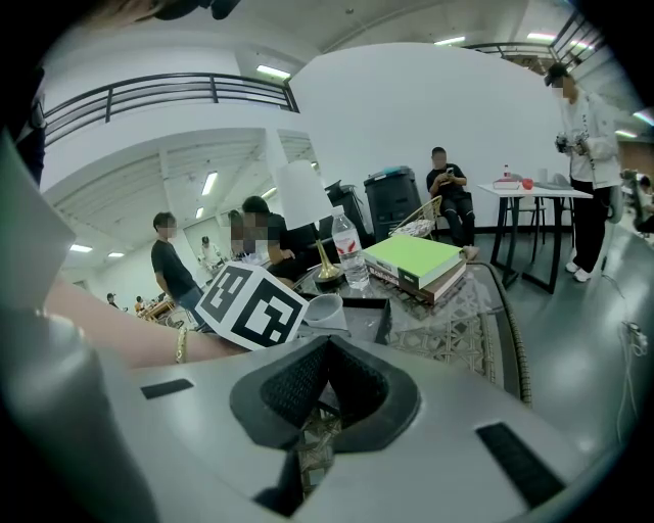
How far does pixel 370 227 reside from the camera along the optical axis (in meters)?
2.41

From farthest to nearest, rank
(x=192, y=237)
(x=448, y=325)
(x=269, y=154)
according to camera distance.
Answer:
(x=192, y=237)
(x=269, y=154)
(x=448, y=325)

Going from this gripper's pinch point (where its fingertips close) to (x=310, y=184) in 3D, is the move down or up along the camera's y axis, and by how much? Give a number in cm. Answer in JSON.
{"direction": "up", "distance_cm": 26.4}

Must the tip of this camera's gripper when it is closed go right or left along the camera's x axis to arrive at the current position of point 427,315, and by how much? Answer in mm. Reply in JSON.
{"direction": "right", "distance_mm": 205}

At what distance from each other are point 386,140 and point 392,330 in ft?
8.48

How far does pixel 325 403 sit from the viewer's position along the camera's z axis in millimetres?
155

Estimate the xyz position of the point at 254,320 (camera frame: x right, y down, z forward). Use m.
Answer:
(-0.060, 0.048, 0.116)

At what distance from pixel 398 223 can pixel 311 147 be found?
377.5 centimetres

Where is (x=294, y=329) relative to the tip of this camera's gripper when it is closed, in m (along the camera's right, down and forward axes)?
(-0.026, 0.014, 0.036)

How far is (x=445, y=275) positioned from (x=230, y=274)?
0.40 m

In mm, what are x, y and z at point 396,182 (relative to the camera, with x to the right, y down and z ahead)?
(722, -834, 1451)

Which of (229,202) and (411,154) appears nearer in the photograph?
(411,154)

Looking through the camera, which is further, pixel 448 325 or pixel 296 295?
pixel 448 325

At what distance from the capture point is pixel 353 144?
7.085 ft

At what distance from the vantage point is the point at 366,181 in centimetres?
164.6

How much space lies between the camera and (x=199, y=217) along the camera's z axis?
4165 millimetres

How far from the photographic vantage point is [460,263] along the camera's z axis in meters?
0.32

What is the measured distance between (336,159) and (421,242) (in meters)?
2.68

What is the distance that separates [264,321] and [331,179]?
3016 mm

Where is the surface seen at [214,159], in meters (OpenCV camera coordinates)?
(-2.259, -2.009, 2.318)

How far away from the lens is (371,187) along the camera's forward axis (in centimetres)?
165.0

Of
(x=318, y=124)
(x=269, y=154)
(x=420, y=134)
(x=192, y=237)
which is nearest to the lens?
(x=420, y=134)

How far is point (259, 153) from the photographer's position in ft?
8.94

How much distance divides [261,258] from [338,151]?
86.38 inches

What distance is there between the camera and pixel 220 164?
8.588ft

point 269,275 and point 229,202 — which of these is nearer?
point 269,275

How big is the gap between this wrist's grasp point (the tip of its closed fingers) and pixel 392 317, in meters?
0.25
